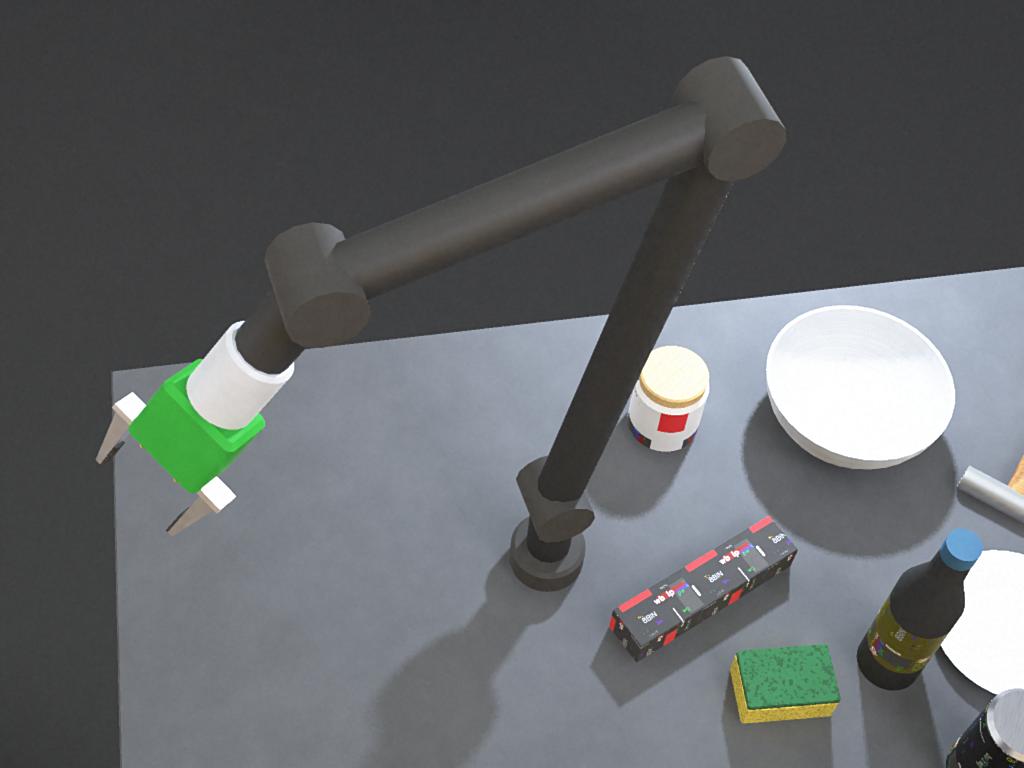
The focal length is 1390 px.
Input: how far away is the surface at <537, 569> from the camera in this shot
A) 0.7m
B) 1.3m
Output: B)
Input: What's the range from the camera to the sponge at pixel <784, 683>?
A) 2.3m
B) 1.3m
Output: B)
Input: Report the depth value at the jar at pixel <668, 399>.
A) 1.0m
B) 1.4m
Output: B)
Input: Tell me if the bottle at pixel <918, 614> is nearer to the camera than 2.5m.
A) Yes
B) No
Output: A)
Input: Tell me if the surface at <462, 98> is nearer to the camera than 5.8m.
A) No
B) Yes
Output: B)
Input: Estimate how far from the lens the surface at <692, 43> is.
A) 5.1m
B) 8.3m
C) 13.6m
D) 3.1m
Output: D)
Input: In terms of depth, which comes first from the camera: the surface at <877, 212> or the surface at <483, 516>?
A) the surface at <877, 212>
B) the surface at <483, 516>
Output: B)
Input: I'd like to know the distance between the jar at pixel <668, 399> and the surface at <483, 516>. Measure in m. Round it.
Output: 0.2m
